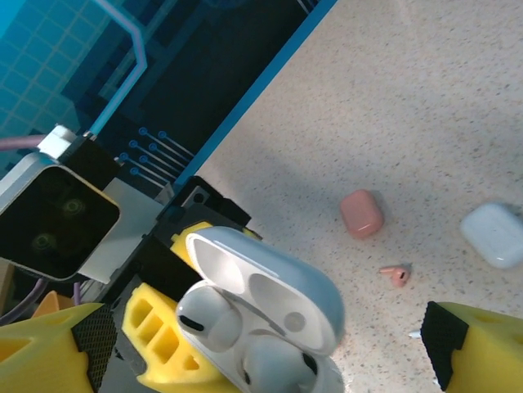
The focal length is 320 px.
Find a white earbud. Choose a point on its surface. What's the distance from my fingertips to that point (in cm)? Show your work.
Where the fingertips would meet: pixel (267, 318), depth ≈ 9.3 cm
White earbud: pixel (206, 315), depth ≈ 10.2 cm
Forward = object depth − fingertip depth = 10.2 − 9.3 = 0.9 cm
Right of the fingertips ≈ -1.9 cm
Down from the fingertips ≈ 0.2 cm
Straight-line distance = √(forward² + right² + down²) = √(0.9² + (-1.9)² + 0.2²) = 2.1 cm
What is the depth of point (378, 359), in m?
0.32
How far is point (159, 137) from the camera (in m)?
0.74
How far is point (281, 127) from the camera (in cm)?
59.9
